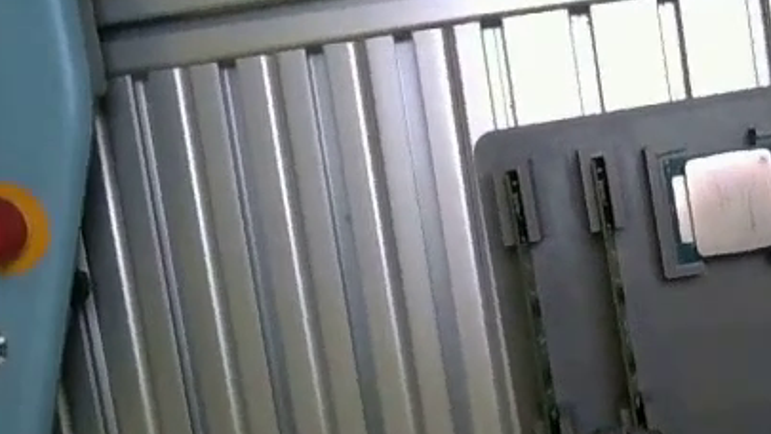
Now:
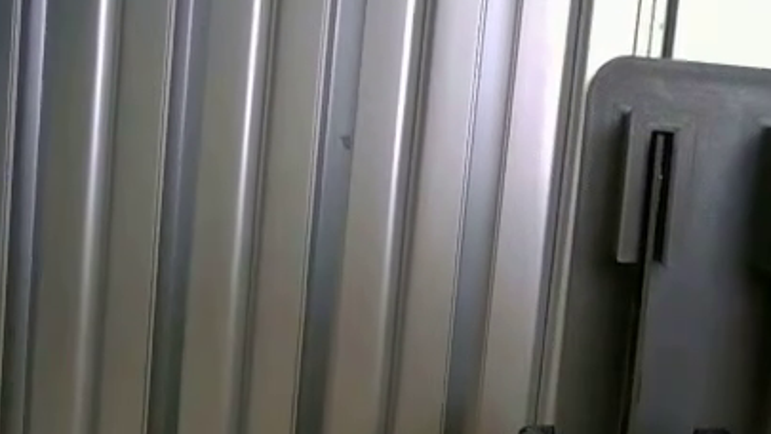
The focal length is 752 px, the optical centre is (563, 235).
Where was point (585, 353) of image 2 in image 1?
[511, 303]
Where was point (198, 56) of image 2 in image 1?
[253, 192]
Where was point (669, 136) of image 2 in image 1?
[513, 173]
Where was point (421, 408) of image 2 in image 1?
[427, 358]
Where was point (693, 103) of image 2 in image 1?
[530, 148]
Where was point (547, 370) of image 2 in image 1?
[493, 318]
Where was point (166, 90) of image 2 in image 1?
[240, 216]
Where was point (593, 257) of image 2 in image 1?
[500, 248]
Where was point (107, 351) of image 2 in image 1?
[243, 371]
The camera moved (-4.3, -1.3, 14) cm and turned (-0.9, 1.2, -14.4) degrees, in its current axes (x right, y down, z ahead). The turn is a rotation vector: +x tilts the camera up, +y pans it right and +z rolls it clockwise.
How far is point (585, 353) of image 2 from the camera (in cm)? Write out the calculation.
Same point in image 1: (511, 303)
Lens distortion: small
Corrected for the turn = (511, 303) rotated by (0.9, -1.2, 14.4) degrees = (482, 274)
Shift in x = 482 - 585 = -103 px
Pixels from centre = 482 - 563 = -81 px
Depth = (focal length × move right - pixels from centre × move ahead) / shift = (752 × (-4.3) - (-81) × 14) / (-103) = (-3233.6 - (-1134)) / (-103) = -2099.6 / (-103) = 20.4 cm
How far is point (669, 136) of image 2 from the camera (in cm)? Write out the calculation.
Same point in image 1: (513, 173)
Lens distortion: small
Corrected for the turn = (513, 173) rotated by (0.9, -1.2, 14.4) degrees = (516, 149)
Shift in x = 516 - 669 = -153 px
Pixels from centre = 516 - 563 = -47 px
Depth = (focal length × move right - pixels from centre × move ahead) / shift = (752 × (-4.3) - (-47) × 14) / (-153) = (-3233.6 - (-658)) / (-153) = -2575.6 / (-153) = 16.8 cm
